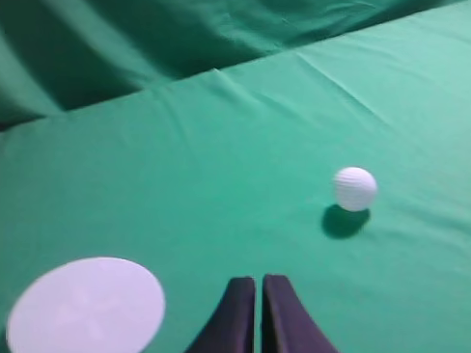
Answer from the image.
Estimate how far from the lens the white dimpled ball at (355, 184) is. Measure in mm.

around 419 millimeters

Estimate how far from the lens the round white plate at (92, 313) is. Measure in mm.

around 381 millimeters

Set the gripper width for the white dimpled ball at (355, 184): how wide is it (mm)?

around 36 millimeters

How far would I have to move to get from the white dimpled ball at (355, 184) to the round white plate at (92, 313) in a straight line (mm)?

around 245 millimeters

